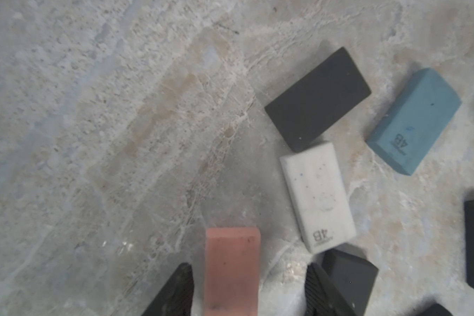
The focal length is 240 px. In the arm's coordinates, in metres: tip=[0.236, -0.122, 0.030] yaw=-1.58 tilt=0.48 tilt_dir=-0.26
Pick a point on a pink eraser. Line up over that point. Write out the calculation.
Pink eraser: at (232, 282)
Going straight down, the gripper lands at: (248, 262)
Offset right in the picture ≈ -0.007 m
Offset up in the picture ≈ -0.008 m
Picture right, in the arm's axes = (cos(yaw), sin(yaw)) = (cos(-1.58), sin(-1.58)) = (-0.009, -1.000)
Picture up, in the arm's axes = (-sin(yaw), cos(yaw)) = (1.000, -0.009)
Move = offset right * picture right + offset up * picture up = -0.007 * (-0.009, -1.000) + (-0.008) * (1.000, -0.009) = (-0.008, 0.007) m
Target = tip + move = (0.236, -0.122) + (-0.008, 0.007) = (0.228, -0.115) m
Distance to move = sqrt((-0.008)^2 + 0.007^2) = 0.011 m
Lined up before moving (within 0.02 m)? 0.011 < 0.02, so yes
